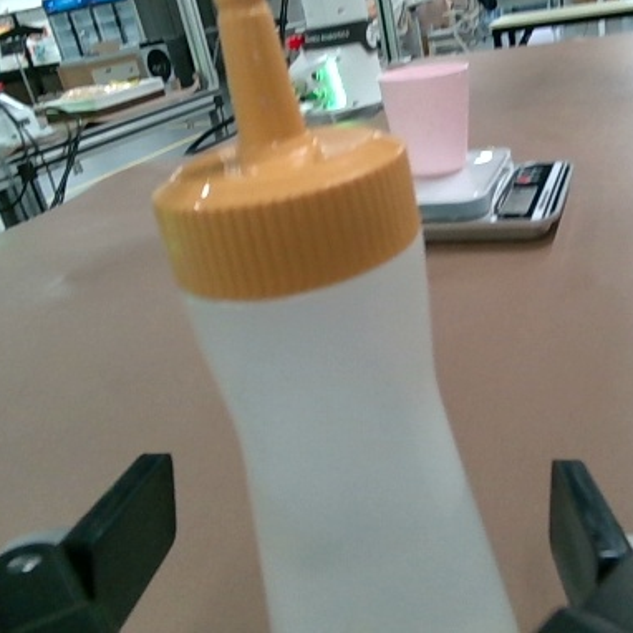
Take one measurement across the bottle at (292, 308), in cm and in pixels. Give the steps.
Physical size ≈ 4.7 cm
Edge pixels: (195, 331), (426, 277)
Apparent size = sqrt((426 - 195)^2 + (331 - 277)^2) = 237 px
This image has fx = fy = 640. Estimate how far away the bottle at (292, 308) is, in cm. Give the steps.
Depth = focal length * physical size / apparent size = 640 * 4.7 / 237 = 12.7 cm
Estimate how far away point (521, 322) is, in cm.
36.9
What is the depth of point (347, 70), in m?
1.081
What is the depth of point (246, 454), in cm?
13.8
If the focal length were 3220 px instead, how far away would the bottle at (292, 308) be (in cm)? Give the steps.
Depth = focal length * physical size / apparent size = 3220 * 4.7 / 237 = 63.9 cm
